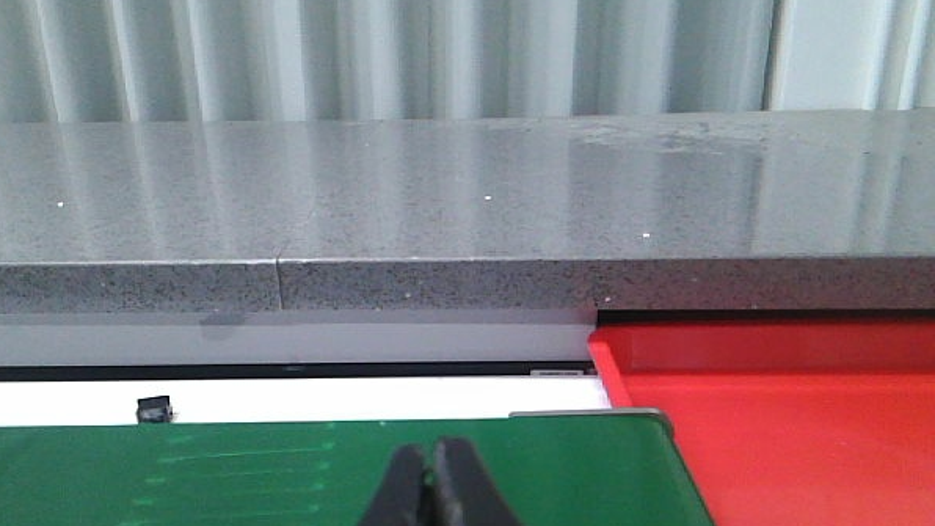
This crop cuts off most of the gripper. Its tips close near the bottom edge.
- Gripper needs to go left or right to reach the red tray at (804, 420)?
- Hmm, right.
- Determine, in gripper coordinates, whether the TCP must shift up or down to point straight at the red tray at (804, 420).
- Move down.
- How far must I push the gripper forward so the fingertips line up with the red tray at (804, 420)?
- Roughly 335mm ahead of the tips.
